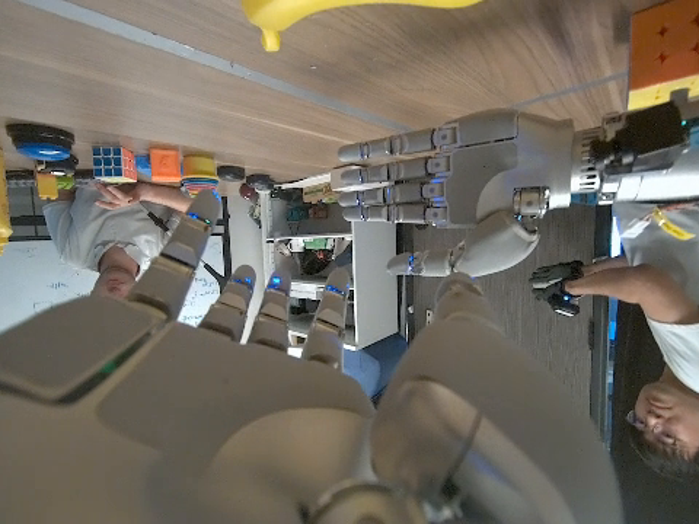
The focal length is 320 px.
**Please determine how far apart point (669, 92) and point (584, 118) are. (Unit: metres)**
0.278 metres

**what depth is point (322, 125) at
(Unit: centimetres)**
46.5 centimetres

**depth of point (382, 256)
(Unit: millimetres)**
1928 millimetres

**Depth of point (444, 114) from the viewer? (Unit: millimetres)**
454 millimetres

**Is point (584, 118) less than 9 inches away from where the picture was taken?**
Nope

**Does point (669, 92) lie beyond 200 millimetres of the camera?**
Yep

